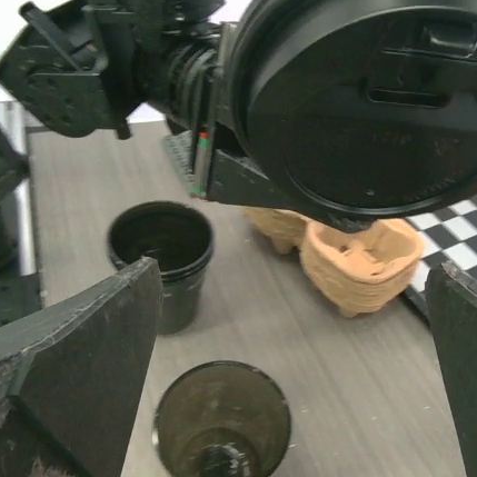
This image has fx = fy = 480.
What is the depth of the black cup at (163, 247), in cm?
42.5
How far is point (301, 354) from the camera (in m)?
0.463
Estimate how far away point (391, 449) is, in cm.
40.7
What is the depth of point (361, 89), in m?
0.116
